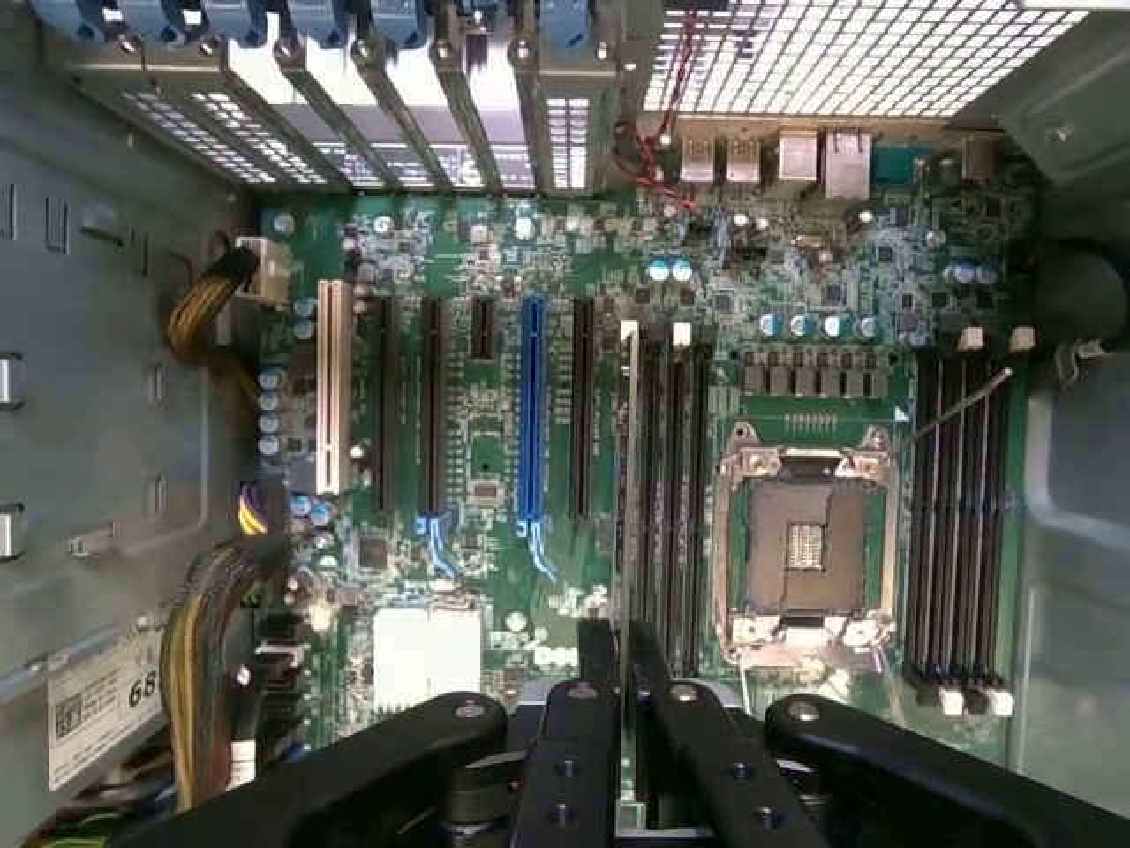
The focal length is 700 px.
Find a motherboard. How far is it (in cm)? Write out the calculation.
Pixel: (548, 414)
Endpoints: (260, 439), (1019, 455)
Apparent size = √((1019 − 260)² + (455 − 439)²) = 759 px
Actual size ≈ 31.6 cm
Distance = focal length × actual size / apparent size = 700 × 31.6 / 759 = 29.1 cm
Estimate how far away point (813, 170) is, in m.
0.258
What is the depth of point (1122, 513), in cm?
24.2
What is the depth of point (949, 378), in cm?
28.3
